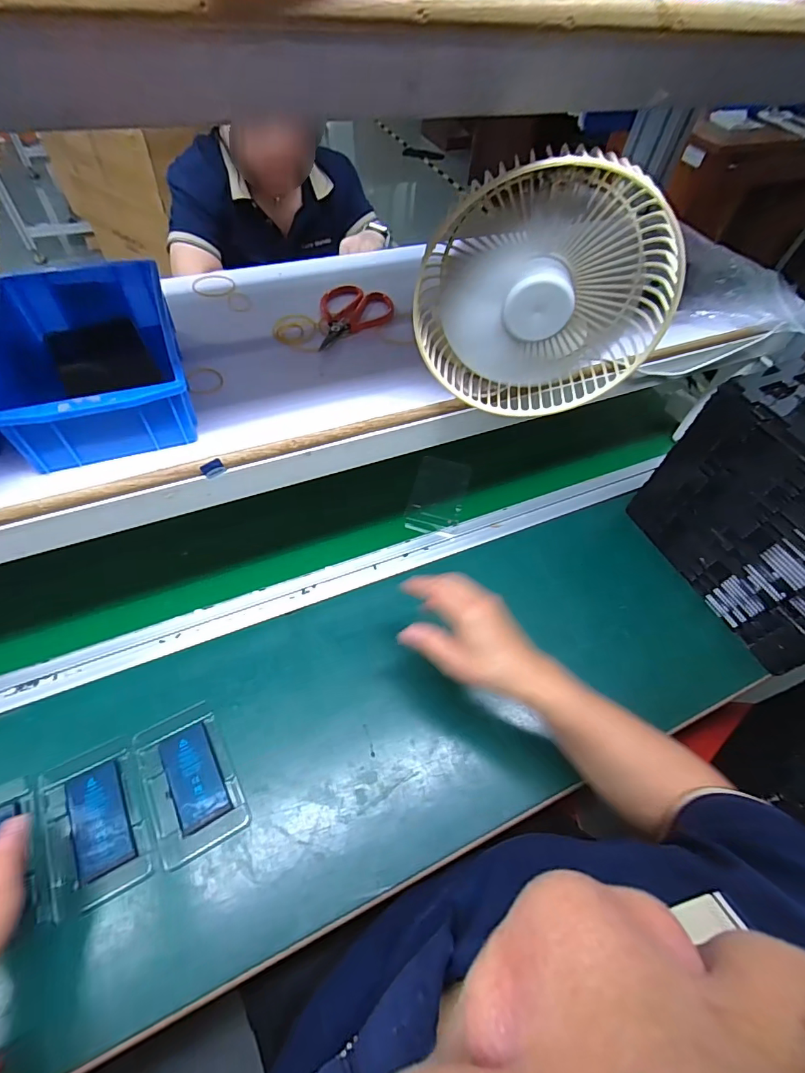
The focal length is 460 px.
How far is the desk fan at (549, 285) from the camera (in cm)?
38.7
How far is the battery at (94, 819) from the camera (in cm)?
42.3
